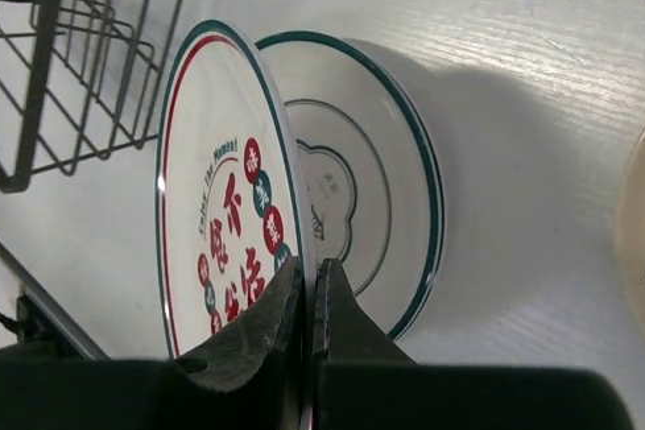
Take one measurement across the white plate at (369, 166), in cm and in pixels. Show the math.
Physical size ~ 15.0 cm
Edges: (328, 36), (409, 325)
Size in pixels = sqrt((409 - 328)**2 + (325 - 36)**2) = 300 px
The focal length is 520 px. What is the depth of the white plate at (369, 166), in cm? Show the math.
Distance from the camera = focal length * physical size / size in pixels = 520 * 15.0 / 300 = 26.0 cm
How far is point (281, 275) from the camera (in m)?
0.126
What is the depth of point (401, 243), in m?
0.262
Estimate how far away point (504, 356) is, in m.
0.236
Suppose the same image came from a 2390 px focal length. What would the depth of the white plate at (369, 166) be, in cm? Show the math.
Distance from the camera = focal length * physical size / size in pixels = 2390 * 15.0 / 300 = 119.5 cm
